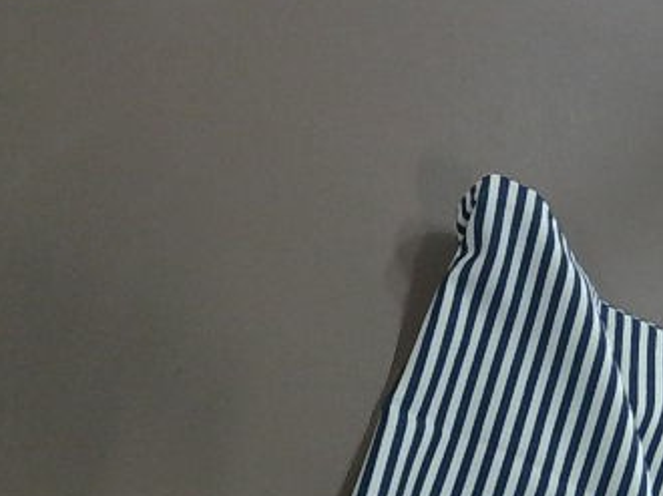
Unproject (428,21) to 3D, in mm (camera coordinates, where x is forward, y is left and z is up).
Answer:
(357, -37, 86)

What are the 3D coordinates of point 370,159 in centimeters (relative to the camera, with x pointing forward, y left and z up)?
(32.5, -1.4, 3.0)

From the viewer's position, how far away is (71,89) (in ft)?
0.975

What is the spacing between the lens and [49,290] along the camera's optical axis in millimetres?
272

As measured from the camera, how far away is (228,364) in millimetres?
280

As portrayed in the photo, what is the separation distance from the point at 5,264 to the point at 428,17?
0.179 meters

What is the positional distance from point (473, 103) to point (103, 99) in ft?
0.434

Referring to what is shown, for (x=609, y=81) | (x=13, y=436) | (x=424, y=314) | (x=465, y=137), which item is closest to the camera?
(x=13, y=436)

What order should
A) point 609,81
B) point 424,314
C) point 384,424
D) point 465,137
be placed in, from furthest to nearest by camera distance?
point 609,81
point 465,137
point 424,314
point 384,424

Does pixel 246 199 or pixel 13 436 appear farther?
pixel 246 199

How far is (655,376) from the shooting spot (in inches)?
12.40

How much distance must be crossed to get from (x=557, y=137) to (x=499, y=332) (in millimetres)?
93

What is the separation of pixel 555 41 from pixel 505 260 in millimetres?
115

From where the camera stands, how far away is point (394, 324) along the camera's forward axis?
30.4 centimetres

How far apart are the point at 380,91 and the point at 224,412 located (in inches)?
5.13

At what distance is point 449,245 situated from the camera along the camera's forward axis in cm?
32.3

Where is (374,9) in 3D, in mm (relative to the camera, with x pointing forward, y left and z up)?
(350, -16, 88)

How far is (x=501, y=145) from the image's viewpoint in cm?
34.7

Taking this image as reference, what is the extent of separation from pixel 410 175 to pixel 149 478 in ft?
0.446

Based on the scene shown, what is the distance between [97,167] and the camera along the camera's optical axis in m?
0.290

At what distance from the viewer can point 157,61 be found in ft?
1.020

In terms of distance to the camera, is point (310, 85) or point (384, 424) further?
point (310, 85)
